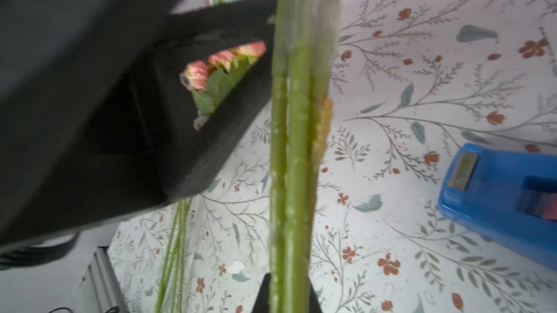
Relative to the end effector, the blue tape dispenser at (x=539, y=201) falls on the right.
From the lens, the blue tape dispenser at (x=539, y=201) is about 12.5 centimetres away.
